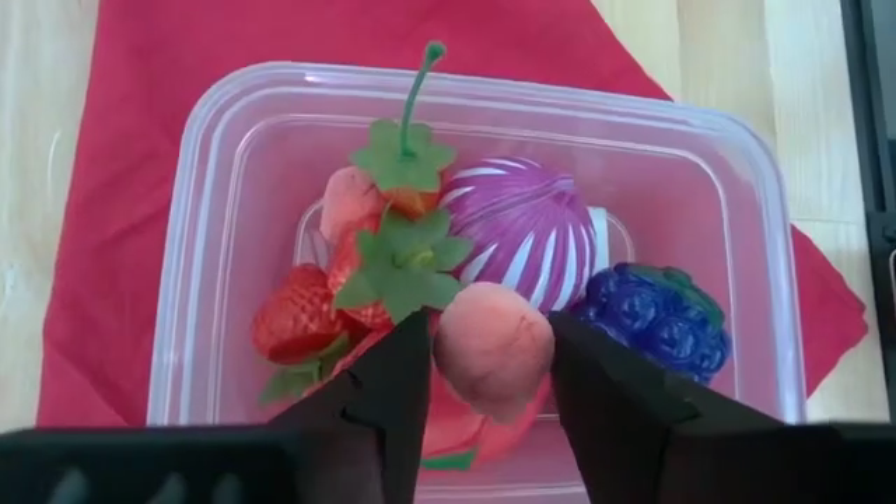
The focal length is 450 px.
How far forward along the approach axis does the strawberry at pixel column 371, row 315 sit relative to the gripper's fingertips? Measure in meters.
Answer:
0.01 m
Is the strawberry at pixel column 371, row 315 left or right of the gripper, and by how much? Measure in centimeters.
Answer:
Left by 3 cm
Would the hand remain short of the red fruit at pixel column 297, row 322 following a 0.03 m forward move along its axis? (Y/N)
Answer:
N
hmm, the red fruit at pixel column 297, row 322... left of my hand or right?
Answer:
Left
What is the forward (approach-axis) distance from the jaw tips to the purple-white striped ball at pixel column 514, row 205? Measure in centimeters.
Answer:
3 cm
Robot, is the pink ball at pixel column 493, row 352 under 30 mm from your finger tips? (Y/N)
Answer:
Y
